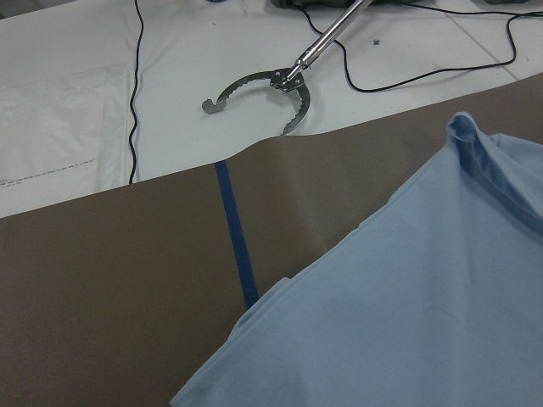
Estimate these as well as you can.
[INFO] the point at (342, 364) depth (from camera): 233 millimeters.
[INFO] farther target (the point at (496, 177), the point at (323, 350)): The point at (496, 177).
[INFO] the point at (354, 35) distance from the point at (34, 356): 614 millimeters.
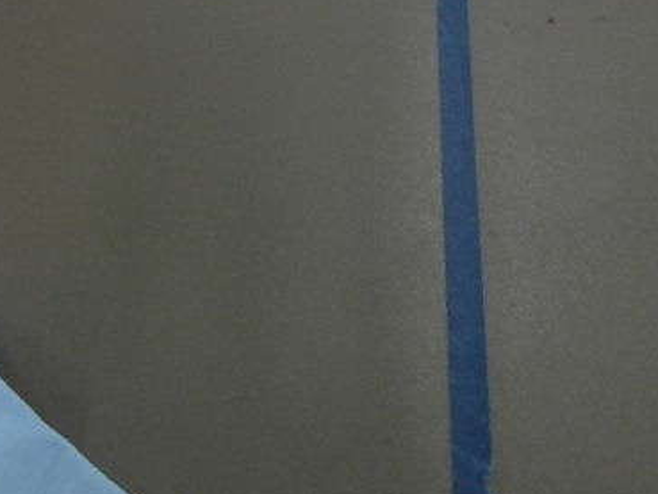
[INFO] the point at (418, 339) depth (from camera): 222 millimeters.
[INFO] farther target (the point at (220, 122), the point at (300, 477)): The point at (220, 122).
[INFO] the point at (300, 477) distance from the point at (220, 122): 116 millimeters.
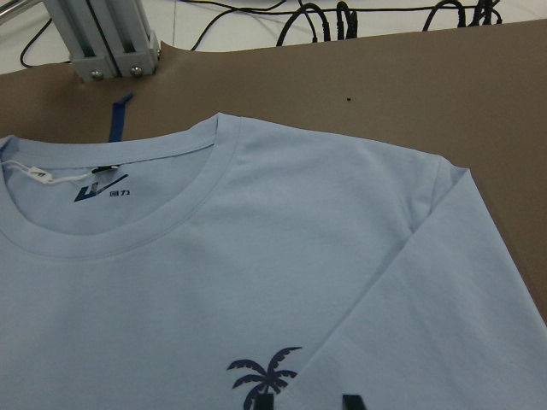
[INFO] the point at (228, 165) depth (from camera): 287 millimeters.
[INFO] farther target (the point at (77, 86), the point at (56, 248)): The point at (77, 86).
[INFO] the point at (168, 305) distance from the point at (179, 359): 32 millimeters.
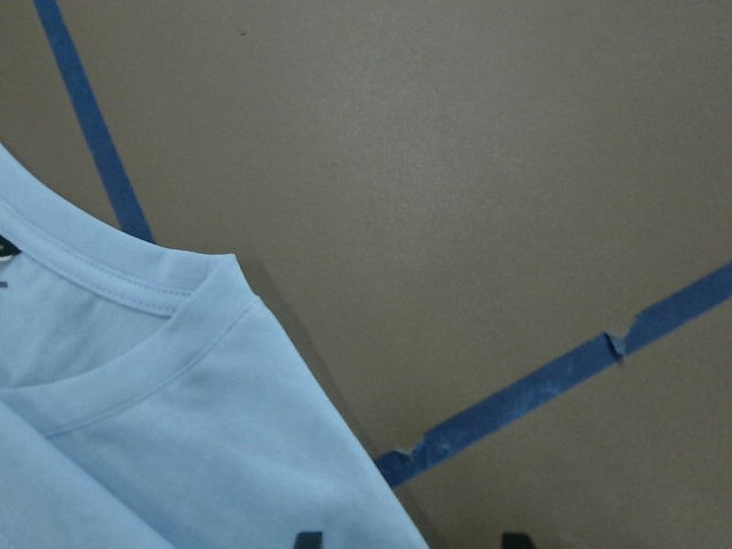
[INFO] the point at (555, 150) depth (from camera): 199 millimeters.
[INFO] farther target (the point at (621, 259), the point at (200, 58)): The point at (200, 58).
[INFO] the point at (571, 452) distance from the point at (311, 299): 98 millimeters.
